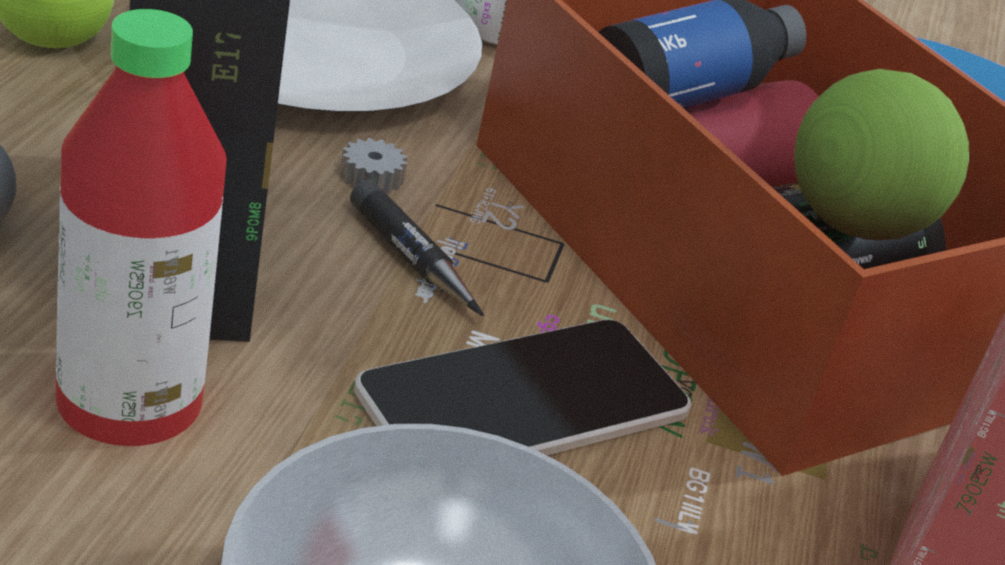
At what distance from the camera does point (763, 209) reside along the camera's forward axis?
0.714 meters

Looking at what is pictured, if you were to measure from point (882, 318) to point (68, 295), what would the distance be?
1.171ft

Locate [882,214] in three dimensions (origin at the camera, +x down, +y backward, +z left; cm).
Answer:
(-3.2, -72.4, -17.9)

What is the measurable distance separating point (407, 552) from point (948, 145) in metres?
0.315

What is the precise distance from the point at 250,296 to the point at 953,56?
0.631 m

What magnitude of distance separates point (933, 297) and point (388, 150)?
32.5 centimetres

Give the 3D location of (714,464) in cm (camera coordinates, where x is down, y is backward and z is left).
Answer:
(8.7, -73.3, -10.1)

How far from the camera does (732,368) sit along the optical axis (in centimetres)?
75.4

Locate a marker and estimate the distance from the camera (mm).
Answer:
(411, 242), 807 mm

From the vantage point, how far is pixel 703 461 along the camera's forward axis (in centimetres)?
73.3

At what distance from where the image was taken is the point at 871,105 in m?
0.718

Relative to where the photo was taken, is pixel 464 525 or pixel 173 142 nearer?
pixel 173 142

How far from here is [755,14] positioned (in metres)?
0.851

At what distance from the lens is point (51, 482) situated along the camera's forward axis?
0.645 m

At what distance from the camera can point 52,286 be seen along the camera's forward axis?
2.454 feet

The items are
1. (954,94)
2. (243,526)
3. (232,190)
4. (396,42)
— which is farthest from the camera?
(396,42)

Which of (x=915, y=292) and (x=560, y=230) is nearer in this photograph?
(x=915, y=292)

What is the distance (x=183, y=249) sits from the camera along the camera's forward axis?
617 millimetres

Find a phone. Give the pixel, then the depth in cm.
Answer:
(533, 388), 74.0 cm
